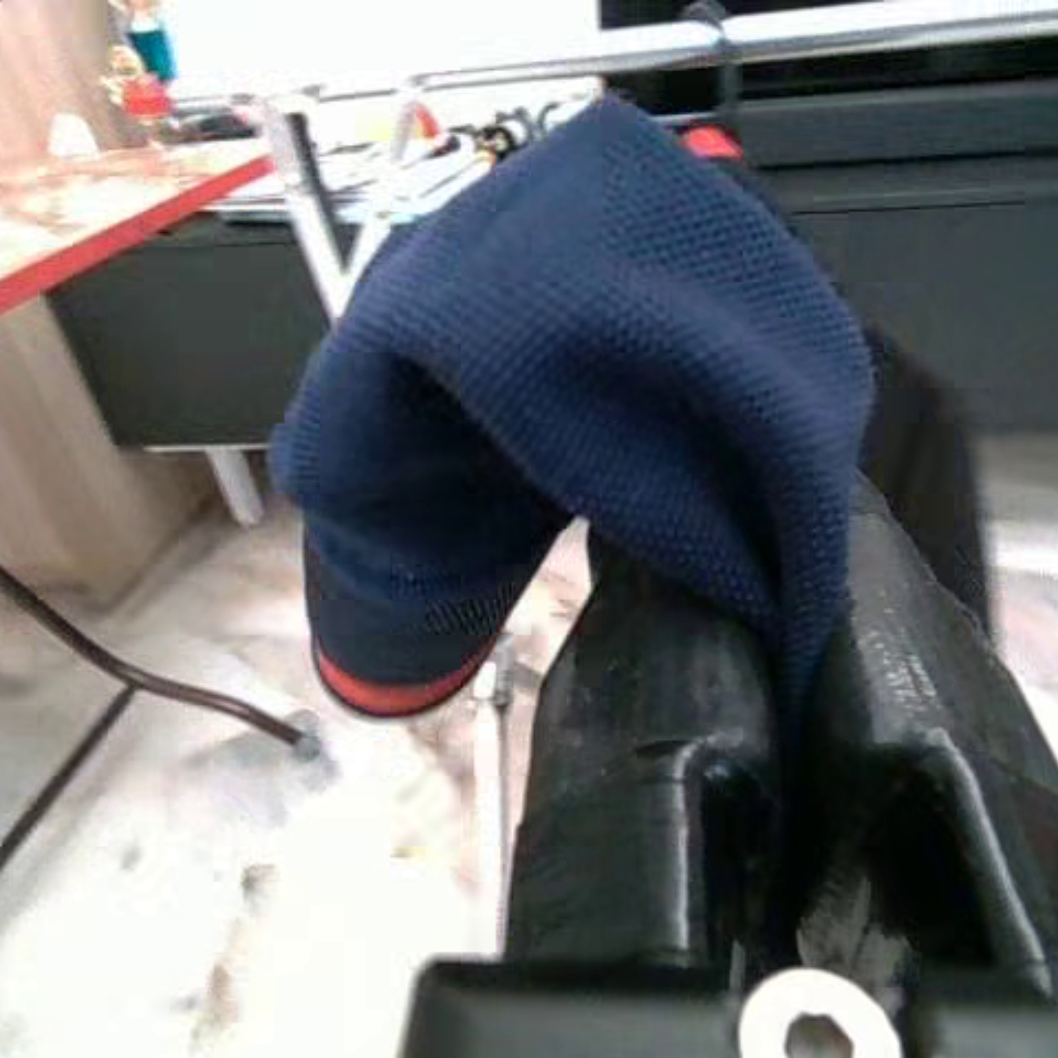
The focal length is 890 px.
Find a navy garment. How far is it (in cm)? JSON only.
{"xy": [605, 342], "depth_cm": 6.0}
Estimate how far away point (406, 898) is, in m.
0.954
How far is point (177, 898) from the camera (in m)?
0.973
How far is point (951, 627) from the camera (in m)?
0.063
